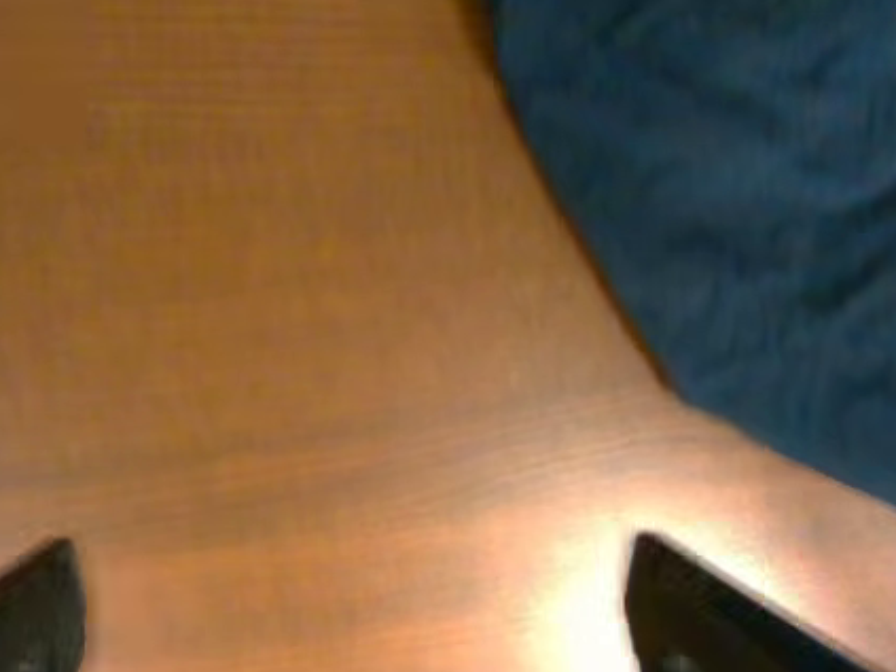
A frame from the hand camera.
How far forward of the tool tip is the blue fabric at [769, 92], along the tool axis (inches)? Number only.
9.8

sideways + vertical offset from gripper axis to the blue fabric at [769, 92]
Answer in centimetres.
18.3 right, then 3.3 up

